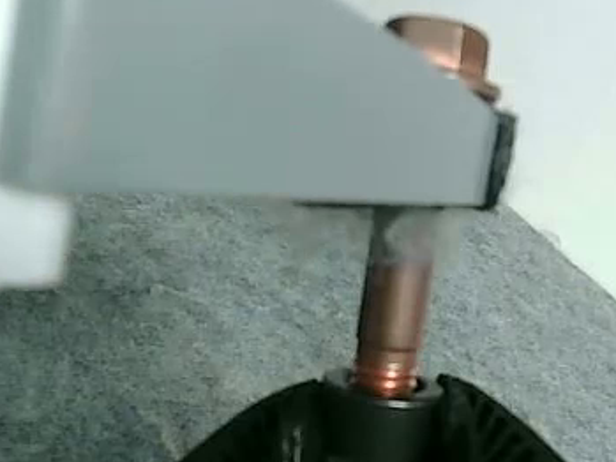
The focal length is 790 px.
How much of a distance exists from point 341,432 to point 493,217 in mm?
367

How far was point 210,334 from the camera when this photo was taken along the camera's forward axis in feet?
0.975

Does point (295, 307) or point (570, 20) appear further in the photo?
point (570, 20)

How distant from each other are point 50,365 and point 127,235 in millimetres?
75

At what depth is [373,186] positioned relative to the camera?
0.093 metres

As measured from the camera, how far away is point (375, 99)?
0.089 metres

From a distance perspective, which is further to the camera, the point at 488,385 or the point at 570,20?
the point at 570,20

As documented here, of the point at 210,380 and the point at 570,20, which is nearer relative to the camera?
the point at 210,380

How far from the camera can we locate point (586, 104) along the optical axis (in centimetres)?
45.2

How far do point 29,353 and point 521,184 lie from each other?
1.061 feet

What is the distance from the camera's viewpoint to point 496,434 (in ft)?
0.384

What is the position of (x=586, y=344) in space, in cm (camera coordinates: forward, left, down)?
(40.6, -14.7, 6.0)

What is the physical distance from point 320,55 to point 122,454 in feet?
0.632

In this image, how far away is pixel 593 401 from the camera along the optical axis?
36.7 cm

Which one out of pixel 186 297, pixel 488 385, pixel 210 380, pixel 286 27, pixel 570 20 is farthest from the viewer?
pixel 570 20

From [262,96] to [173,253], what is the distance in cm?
25.7

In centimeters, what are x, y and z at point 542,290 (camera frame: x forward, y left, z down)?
(43.1, -13.0, 3.3)

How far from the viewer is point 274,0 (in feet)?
0.232

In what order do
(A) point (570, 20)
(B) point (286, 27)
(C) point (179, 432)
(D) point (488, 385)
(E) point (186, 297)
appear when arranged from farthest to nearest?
(A) point (570, 20) > (D) point (488, 385) > (E) point (186, 297) > (C) point (179, 432) > (B) point (286, 27)

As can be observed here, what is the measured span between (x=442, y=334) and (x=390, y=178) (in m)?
0.272

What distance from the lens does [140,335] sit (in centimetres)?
28.2

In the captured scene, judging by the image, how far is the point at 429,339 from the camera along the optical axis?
350mm

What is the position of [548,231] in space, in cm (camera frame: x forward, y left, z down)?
(48.1, -14.9, 0.0)
